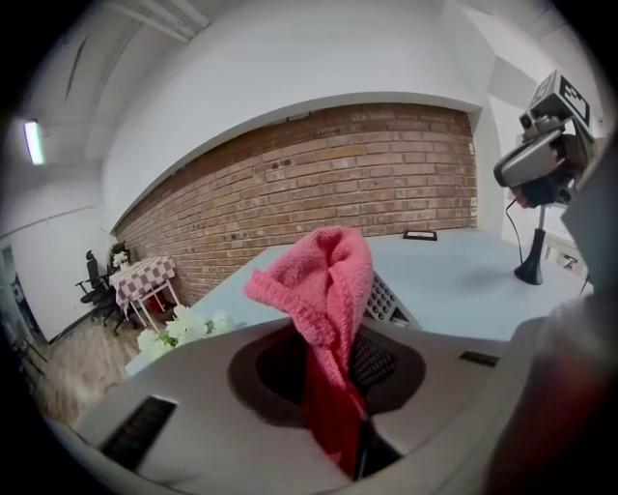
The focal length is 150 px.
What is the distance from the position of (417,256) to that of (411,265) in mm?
69

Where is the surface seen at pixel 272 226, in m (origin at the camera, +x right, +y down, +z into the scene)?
(-0.254, -0.102, 0.822)

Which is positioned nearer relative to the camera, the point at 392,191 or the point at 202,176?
the point at 392,191

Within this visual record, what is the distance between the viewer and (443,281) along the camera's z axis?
0.302m

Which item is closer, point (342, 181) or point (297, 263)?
point (297, 263)

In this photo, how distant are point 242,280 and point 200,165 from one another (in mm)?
920

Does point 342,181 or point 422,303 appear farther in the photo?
point 342,181

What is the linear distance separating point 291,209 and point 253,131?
1.685 ft

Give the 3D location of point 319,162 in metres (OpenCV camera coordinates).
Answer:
(0.014, -0.410, 0.677)

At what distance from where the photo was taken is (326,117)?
595 millimetres

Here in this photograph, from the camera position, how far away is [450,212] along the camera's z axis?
0.620 m

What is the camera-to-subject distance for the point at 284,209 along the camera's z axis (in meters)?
0.780

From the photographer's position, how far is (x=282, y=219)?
80.1 centimetres

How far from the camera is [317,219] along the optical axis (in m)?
0.768

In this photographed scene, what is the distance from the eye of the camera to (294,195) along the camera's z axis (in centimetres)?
74.9

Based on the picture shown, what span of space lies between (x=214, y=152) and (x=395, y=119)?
1068mm

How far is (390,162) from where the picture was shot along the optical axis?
2.024 ft

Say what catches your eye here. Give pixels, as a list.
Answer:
- cloth [328,289]
